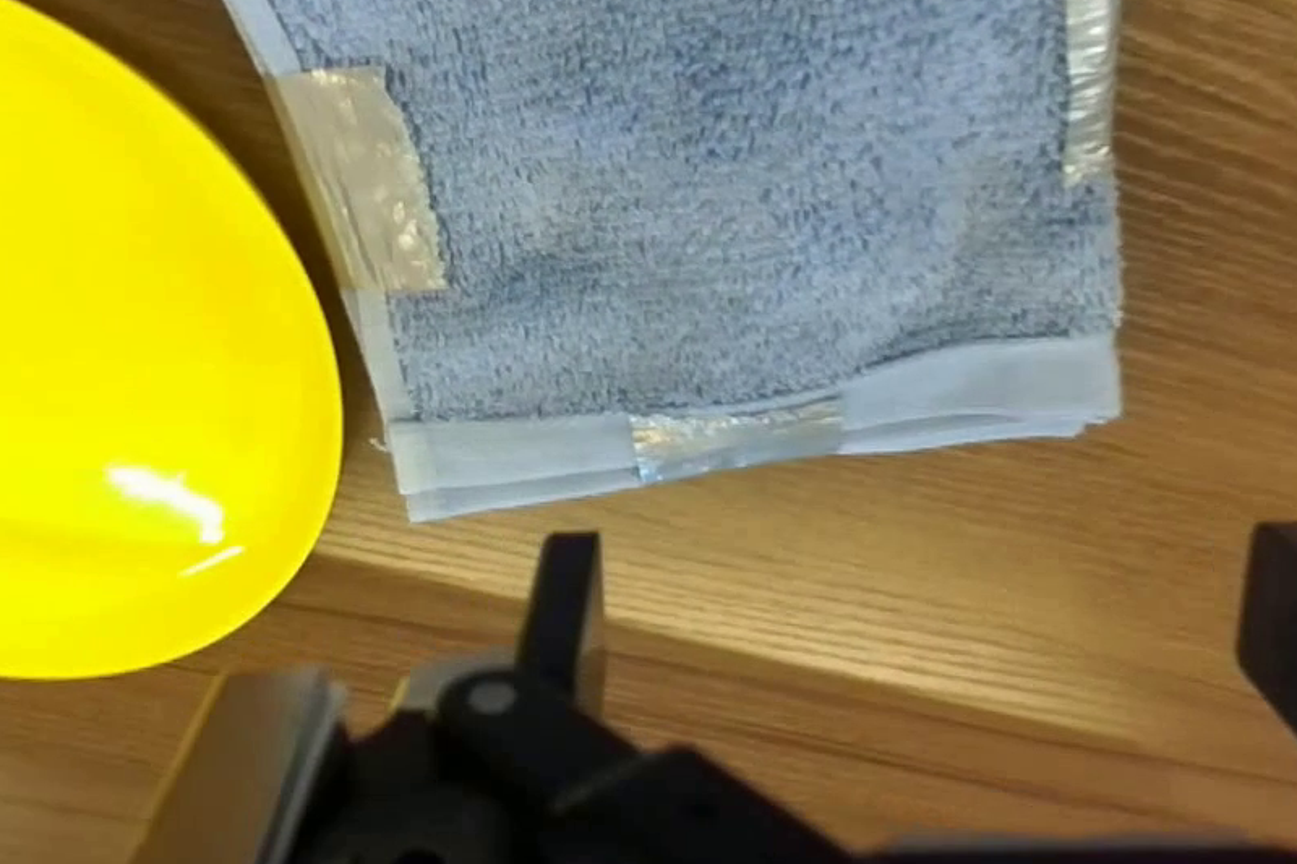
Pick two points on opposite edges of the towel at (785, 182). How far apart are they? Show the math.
Physical span: about 17.3 cm
Endpoints: (307, 182), (1114, 182)
Apparent span = 1114 - 307 = 807 px
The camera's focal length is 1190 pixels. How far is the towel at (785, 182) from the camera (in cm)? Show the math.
Depth = focal length * physical span / apparent span = 1190 * 17.3 / 807 = 25.5 cm
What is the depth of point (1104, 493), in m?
0.302
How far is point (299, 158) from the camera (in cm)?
25.6
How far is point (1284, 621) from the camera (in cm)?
14.9
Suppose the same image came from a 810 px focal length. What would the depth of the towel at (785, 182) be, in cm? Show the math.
Depth = focal length * physical span / apparent span = 810 * 17.3 / 807 = 17.4 cm
